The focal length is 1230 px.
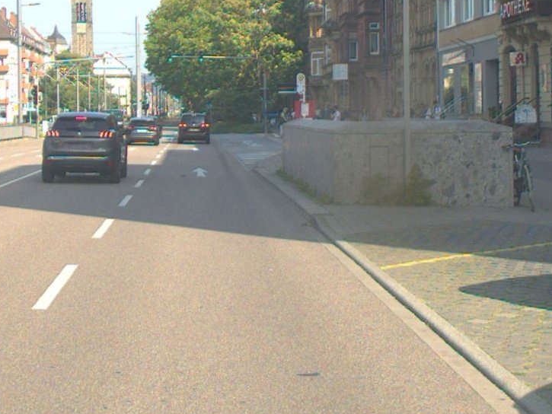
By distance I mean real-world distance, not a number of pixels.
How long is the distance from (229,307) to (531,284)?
293 cm

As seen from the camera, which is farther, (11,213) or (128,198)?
(128,198)

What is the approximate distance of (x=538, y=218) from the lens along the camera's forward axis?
60.4 feet

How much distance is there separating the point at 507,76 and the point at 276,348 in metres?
45.8

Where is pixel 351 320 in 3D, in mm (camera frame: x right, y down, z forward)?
(568, 810, 9389)

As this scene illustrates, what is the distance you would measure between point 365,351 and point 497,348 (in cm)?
86

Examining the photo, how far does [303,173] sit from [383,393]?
19.4 meters

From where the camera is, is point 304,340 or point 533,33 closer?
point 304,340

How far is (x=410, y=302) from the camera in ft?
33.8

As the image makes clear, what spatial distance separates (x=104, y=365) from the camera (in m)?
7.66

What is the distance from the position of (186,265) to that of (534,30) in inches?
1398

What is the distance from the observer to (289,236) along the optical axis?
16296mm

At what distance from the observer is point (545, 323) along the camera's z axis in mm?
9191

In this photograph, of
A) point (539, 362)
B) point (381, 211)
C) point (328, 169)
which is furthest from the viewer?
point (328, 169)

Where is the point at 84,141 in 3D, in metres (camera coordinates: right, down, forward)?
(-4.36, -1.43, 27.73)

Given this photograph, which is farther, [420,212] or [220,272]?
[420,212]

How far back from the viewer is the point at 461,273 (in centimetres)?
1202

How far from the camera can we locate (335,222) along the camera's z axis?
17331 millimetres

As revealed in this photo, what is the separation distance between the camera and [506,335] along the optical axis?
872cm

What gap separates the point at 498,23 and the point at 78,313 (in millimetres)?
45344

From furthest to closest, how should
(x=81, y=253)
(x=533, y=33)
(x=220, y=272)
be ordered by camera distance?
(x=533, y=33)
(x=81, y=253)
(x=220, y=272)

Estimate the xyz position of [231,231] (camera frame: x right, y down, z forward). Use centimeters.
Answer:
(-61, 32, 1674)

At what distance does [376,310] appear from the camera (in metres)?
9.98
